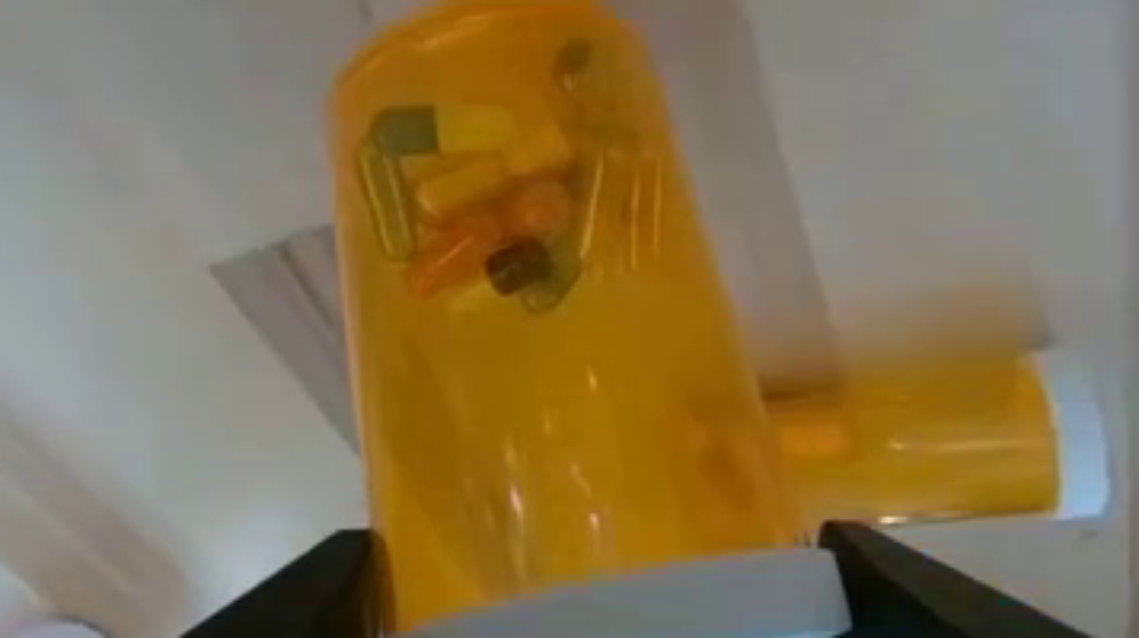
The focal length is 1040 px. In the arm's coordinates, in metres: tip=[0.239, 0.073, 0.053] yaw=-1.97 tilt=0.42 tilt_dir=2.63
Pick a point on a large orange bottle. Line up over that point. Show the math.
Large orange bottle: at (537, 342)
Where the gripper would land: (593, 226)
Error right in the image ~ -0.007 m
Error up in the image ~ 0.026 m (measured in the arm's xy plane; from this camera angle, the point appears below the landing spot)
Image right, in the arm's axes = (cos(yaw), sin(yaw)) = (cos(-1.97), sin(-1.97)) = (-0.389, -0.921)
Image up, in the arm's axes = (-sin(yaw), cos(yaw)) = (0.921, -0.389)
Move = error right * image right + error up * image up = -0.007 * (-0.389, -0.921) + 0.026 * (0.921, -0.389) = (0.027, -0.004) m
Target = tip + move = (0.239, 0.073) + (0.027, -0.004) = (0.266, 0.069) m
Distance to move = sqrt(0.027**2 + (-0.004)**2) = 0.027 m
Lined up to begin with (within 0.02 m)? 0.027 >= 0.02, so no
